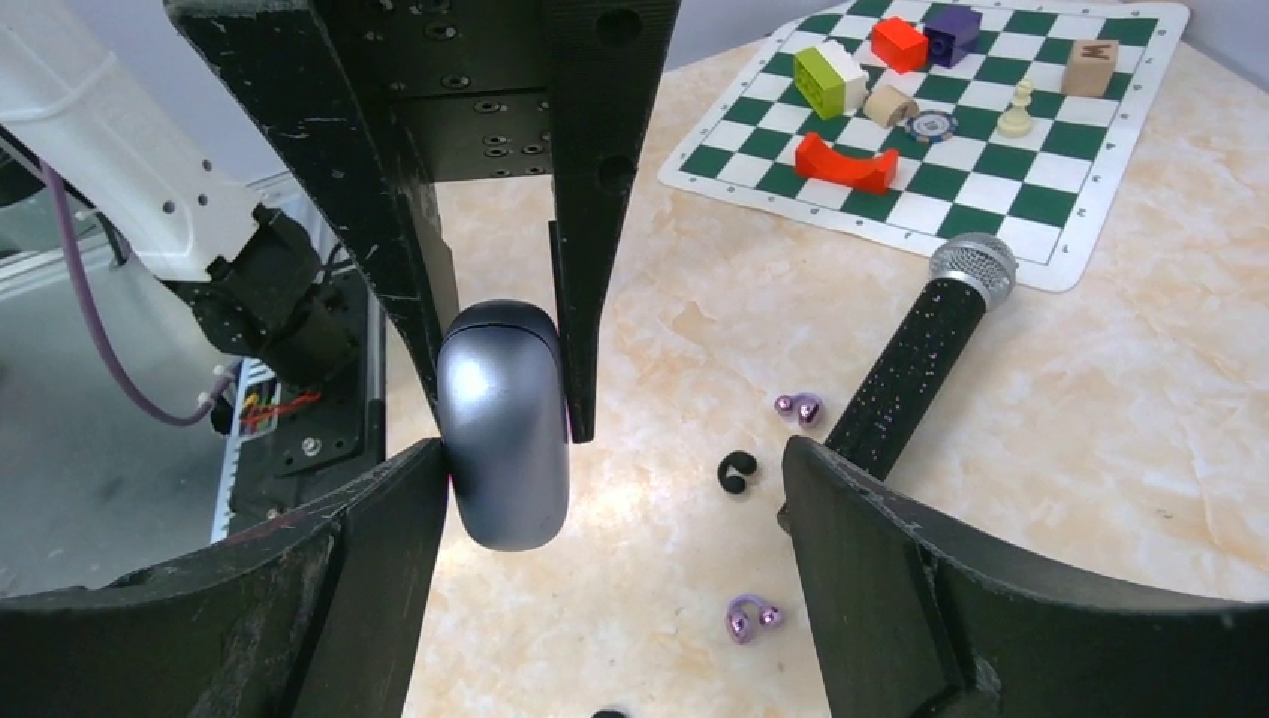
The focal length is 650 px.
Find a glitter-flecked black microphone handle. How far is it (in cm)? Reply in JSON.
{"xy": [870, 434], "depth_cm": 36.2}
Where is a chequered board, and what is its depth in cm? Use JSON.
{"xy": [1024, 187], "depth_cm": 47.6}
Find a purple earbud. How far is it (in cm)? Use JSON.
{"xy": [768, 614], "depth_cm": 34.8}
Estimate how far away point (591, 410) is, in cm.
17.2
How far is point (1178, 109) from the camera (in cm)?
48.6
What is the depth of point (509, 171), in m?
0.184
